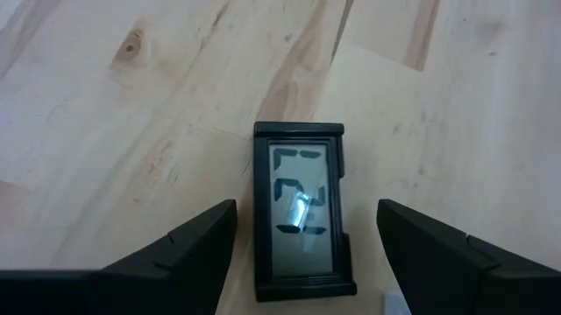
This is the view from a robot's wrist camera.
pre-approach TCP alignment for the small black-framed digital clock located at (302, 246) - 0.003 m left, 0.010 m down
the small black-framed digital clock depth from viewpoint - 0.104 m
